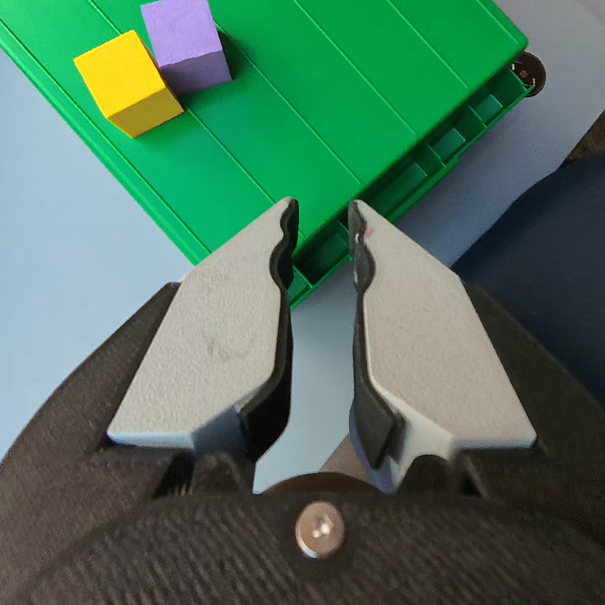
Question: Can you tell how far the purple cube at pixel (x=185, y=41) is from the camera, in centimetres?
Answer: Roughly 14.5 cm.

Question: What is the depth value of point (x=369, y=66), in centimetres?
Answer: Roughly 17.2 cm.

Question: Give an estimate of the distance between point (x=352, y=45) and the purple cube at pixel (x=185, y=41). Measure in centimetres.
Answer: Roughly 7.4 cm.

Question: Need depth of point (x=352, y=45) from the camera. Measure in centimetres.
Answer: Roughly 17.1 cm.

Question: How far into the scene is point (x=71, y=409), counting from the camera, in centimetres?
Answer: Roughly 7.3 cm.

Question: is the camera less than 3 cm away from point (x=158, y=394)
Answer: No.

